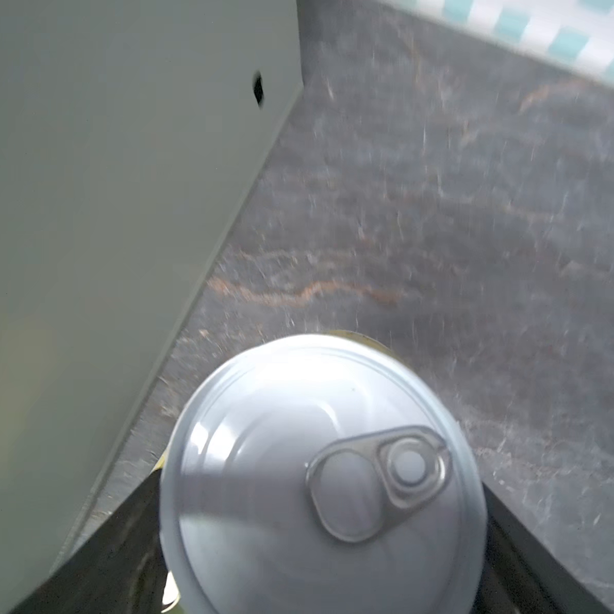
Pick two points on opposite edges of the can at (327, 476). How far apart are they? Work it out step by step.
Real span ≈ 7.3 cm
Edges: (162, 476), (478, 476)
Span in pixels = 478 - 162 = 316 px
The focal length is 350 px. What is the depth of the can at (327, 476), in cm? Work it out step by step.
Depth = focal length * real span / span in pixels = 350 * 7.3 / 316 = 8.1 cm
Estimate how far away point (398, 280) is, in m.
0.291
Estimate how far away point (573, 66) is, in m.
0.370
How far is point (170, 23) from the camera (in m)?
0.164
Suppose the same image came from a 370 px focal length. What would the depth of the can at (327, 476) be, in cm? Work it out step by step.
Depth = focal length * real span / span in pixels = 370 * 7.3 / 316 = 8.5 cm
